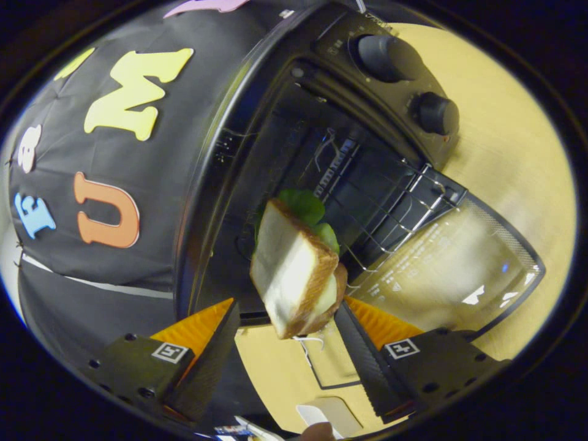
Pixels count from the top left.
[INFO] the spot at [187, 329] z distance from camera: 88 millimeters
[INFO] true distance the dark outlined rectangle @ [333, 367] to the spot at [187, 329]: 256 millimeters
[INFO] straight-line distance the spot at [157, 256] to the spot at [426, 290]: 813 millimeters
